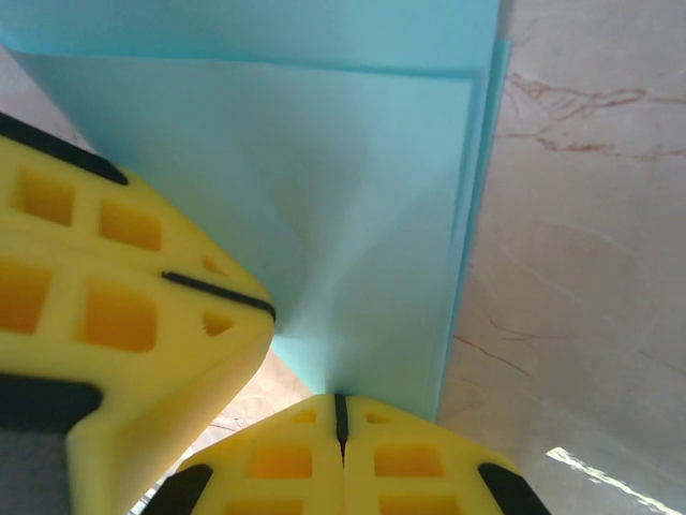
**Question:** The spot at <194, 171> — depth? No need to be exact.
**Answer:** 7 centimetres

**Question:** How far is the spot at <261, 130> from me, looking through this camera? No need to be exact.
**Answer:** 7 centimetres

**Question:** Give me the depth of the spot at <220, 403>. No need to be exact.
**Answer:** 7 centimetres

